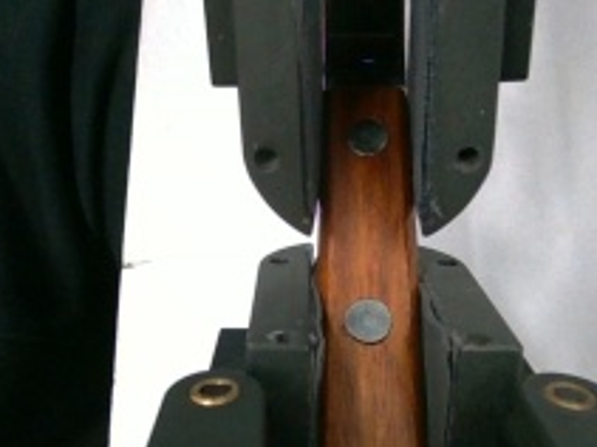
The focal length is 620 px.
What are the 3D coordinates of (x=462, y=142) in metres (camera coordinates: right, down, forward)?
(0.019, -0.009, 0.073)

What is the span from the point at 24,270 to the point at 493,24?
0.628 ft

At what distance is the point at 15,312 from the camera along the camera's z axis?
0.208 metres

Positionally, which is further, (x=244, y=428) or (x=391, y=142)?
(x=391, y=142)

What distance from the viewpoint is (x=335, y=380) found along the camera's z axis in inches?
2.71

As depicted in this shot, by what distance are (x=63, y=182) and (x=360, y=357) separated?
0.170m

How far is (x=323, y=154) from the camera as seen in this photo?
0.081 m

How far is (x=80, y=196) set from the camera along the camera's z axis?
213 mm

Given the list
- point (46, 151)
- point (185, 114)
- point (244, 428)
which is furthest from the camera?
point (46, 151)

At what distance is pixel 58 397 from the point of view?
212 millimetres

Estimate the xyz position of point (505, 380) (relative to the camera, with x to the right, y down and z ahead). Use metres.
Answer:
(0.020, 0.015, 0.060)

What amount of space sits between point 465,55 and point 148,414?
91 millimetres

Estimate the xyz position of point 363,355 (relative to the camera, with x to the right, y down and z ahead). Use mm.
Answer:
(7, 15, 70)

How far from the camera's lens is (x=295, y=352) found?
6.1cm

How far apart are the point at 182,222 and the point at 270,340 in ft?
0.249

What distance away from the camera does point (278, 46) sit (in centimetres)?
7.2

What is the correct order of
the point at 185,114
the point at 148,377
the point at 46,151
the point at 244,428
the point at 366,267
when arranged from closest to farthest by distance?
1. the point at 244,428
2. the point at 366,267
3. the point at 148,377
4. the point at 185,114
5. the point at 46,151

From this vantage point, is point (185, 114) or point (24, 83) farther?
point (24, 83)

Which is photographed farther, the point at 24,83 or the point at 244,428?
the point at 24,83

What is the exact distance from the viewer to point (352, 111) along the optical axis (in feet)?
0.271

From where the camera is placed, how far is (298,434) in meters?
0.062

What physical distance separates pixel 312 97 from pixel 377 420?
0.040m
